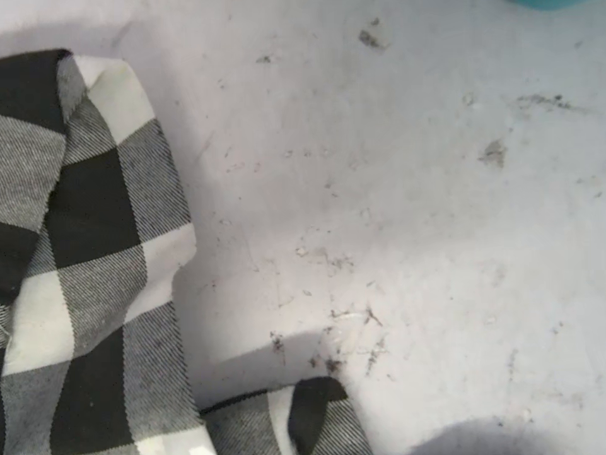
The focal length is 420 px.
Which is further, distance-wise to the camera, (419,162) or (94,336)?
(419,162)

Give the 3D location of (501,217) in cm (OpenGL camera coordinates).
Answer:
(6.4, 0.2, -16.8)

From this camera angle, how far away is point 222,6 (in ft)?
0.537

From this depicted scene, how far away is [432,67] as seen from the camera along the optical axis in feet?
0.552

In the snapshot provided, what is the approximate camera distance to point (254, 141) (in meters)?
0.163

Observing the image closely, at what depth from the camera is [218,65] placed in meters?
0.163

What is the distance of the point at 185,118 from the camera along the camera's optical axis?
161mm

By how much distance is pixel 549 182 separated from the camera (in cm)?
17.0

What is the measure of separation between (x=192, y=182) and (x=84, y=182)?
41mm

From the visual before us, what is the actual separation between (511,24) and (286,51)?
0.073m

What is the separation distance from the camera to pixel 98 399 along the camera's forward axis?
0.433ft

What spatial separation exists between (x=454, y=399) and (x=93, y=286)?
0.138 m

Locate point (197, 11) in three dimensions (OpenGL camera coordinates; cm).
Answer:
(-4.1, 7.5, -16.3)

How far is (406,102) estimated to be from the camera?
0.167m

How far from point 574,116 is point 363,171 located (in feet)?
0.222

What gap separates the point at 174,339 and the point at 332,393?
5.9 cm

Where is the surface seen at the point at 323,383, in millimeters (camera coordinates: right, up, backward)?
(6, -52, -152)

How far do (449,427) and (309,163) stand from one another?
0.337 ft

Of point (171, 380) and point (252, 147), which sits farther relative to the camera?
point (252, 147)

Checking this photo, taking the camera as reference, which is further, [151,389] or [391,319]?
[391,319]

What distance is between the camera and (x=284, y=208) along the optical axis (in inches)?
6.39
